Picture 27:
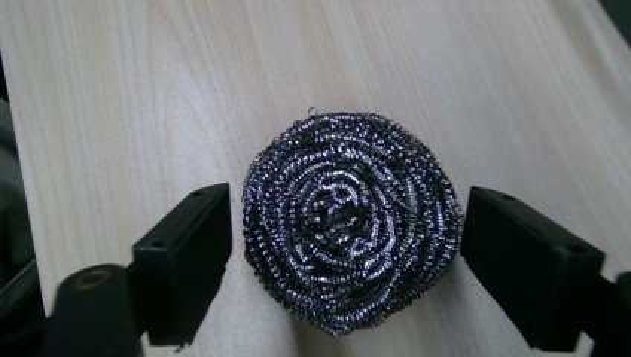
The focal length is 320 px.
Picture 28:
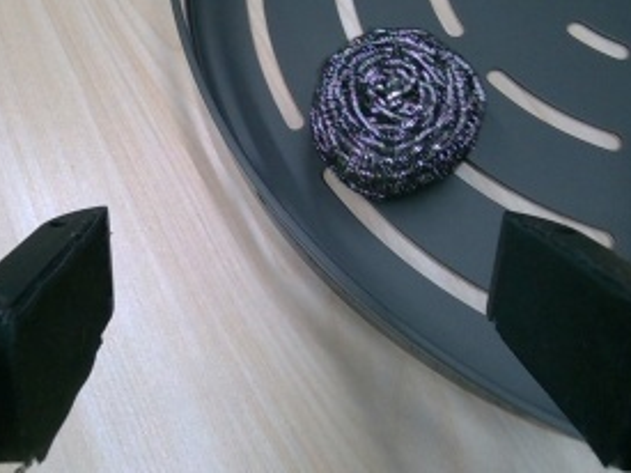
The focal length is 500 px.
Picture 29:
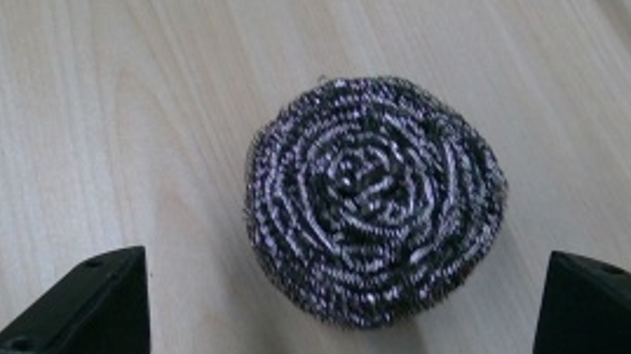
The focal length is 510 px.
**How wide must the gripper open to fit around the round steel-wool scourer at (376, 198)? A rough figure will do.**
6 centimetres.

